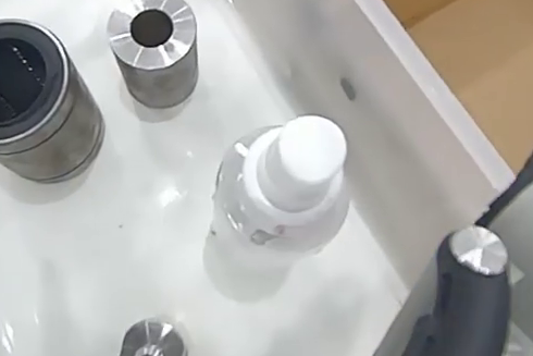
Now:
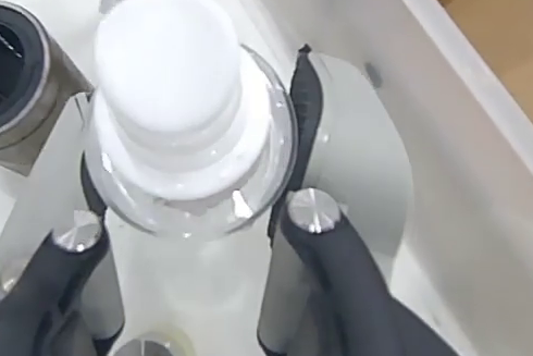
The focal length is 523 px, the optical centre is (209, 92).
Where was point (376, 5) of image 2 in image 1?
[351, 29]
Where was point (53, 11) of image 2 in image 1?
[54, 29]
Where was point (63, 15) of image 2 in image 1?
[68, 32]
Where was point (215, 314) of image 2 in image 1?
[206, 304]
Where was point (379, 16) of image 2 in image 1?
[353, 38]
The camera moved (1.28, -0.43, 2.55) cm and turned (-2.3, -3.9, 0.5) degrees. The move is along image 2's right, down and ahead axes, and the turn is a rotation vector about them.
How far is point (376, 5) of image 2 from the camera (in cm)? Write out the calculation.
Same point in image 1: (351, 29)
Lens distortion: small
Corrected for the turn = (351, 29) rotated by (2.3, 3.9, -0.5) degrees = (390, 5)
Parallax in x = 390 − 376 = 14 px
Pixels from centre = 390 − 209 = 181 px
Depth = (focal length × move right − pixels from centre × move ahead) / parallax = (523 × 1.28 − 181 × 2.55) / 14 = (669.44 − 461.55) / 14 = 207.89 / 14 = 14.8 cm
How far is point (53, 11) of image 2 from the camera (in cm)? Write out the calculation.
Same point in image 1: (54, 29)
Lens distortion: small
Corrected for the turn = (54, 29) rotated by (2.3, 3.9, -0.5) degrees = (91, 10)
Parallax in x = 91 − 53 = 38 px
Pixels from centre = 91 − 209 = -118 px
Depth = (focal length × move right − pixels from centre × move ahead) / parallax = (523 × 1.28 − (-118) × 2.55) / 38 = (669.44 − (-300.9)) / 38 = 970.34 / 38 = 25.5 cm
